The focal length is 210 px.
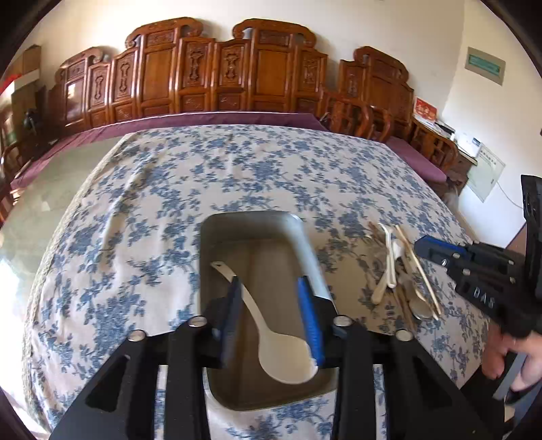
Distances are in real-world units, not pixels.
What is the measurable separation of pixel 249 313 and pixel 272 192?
22.7 cm

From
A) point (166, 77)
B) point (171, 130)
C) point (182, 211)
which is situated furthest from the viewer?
point (166, 77)

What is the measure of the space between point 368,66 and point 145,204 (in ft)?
5.15

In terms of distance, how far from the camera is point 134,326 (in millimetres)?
182

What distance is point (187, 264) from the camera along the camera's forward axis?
25.0cm

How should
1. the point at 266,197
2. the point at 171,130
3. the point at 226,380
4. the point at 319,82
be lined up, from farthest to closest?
the point at 319,82
the point at 171,130
the point at 266,197
the point at 226,380

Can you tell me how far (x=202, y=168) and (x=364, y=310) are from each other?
38.9 cm

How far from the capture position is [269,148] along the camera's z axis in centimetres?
50.6

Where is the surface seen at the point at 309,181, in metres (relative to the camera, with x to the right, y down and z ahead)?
(0.079, -0.102, 0.418)

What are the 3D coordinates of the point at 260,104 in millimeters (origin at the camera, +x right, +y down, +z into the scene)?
(-61, -767, 1103)

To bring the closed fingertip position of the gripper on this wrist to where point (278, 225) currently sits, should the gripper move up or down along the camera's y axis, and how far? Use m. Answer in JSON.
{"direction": "up", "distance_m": 0.041}

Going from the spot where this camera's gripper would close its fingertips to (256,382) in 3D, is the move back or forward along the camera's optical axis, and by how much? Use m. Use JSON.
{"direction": "forward", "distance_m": 0.035}

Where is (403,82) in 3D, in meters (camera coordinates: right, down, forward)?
(1.035, -1.151, 1.057)

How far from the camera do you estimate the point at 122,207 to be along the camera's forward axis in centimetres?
29.6

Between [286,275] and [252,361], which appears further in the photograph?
[286,275]

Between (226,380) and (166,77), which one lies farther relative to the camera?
(166,77)

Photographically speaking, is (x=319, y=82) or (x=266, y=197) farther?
(x=319, y=82)

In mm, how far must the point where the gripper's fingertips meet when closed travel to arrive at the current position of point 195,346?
74

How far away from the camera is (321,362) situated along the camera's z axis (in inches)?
2.38

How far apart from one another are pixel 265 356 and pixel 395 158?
2.515 ft

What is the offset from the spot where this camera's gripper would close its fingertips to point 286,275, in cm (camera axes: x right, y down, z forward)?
(2.0, 2.3, 12.8)

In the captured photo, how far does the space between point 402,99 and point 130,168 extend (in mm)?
1785

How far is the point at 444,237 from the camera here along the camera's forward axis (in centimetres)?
36.7

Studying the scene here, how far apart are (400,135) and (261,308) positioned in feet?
5.70

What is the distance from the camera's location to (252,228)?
272 mm

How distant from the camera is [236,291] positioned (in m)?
0.10

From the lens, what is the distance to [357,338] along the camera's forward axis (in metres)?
0.06
